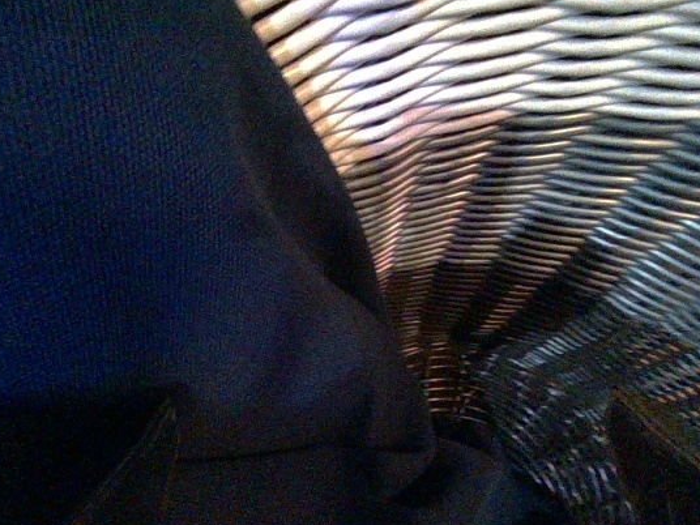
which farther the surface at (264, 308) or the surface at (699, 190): surface at (699, 190)
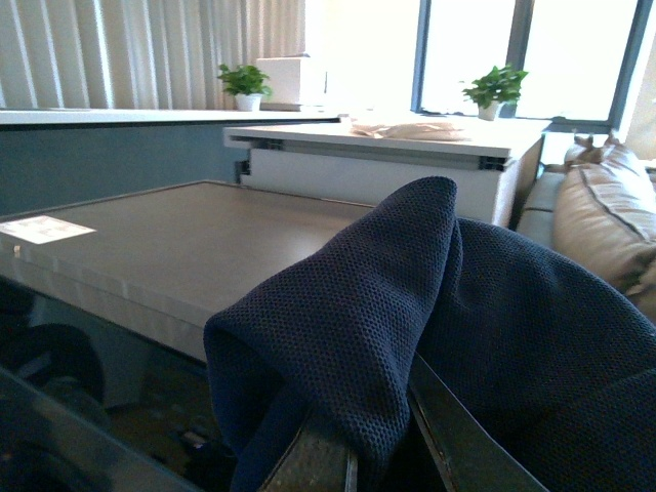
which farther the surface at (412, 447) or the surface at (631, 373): surface at (631, 373)
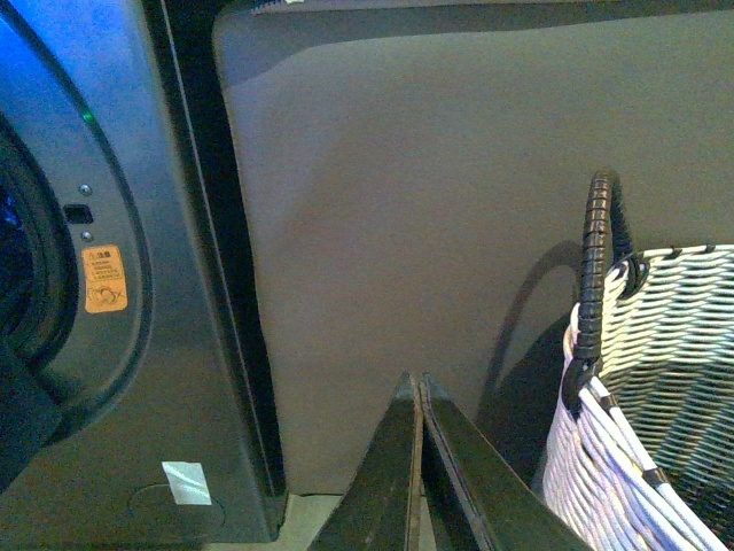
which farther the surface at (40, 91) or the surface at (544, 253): surface at (544, 253)
